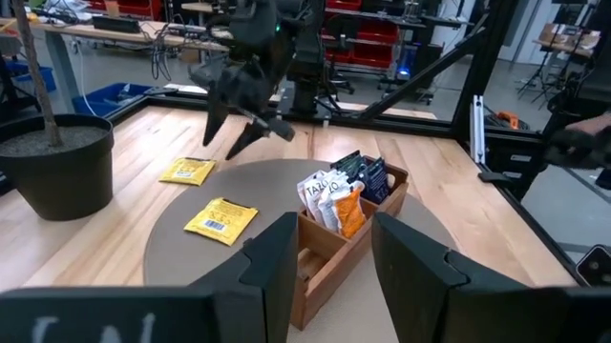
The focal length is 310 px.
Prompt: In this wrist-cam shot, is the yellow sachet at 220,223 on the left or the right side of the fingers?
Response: left

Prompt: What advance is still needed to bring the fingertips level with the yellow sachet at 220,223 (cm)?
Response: 24.3

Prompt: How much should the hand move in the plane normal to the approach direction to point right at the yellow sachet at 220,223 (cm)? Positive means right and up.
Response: (-12.0, -13.3)

